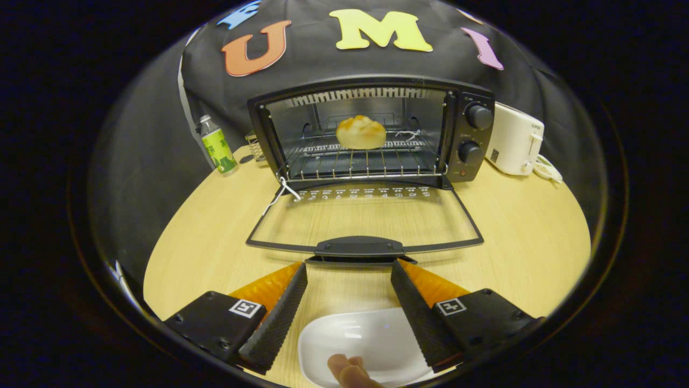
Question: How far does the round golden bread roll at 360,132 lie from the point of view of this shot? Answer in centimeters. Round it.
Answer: Roughly 21 cm.

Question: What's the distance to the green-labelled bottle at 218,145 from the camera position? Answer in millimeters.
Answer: Roughly 328 mm.

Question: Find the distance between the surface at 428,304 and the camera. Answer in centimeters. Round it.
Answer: Roughly 7 cm.

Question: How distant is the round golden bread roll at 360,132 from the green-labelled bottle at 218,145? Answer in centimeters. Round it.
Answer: Roughly 36 cm.

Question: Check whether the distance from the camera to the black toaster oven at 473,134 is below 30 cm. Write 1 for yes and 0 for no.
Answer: 1

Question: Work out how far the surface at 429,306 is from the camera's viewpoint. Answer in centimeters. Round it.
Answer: Roughly 7 cm.

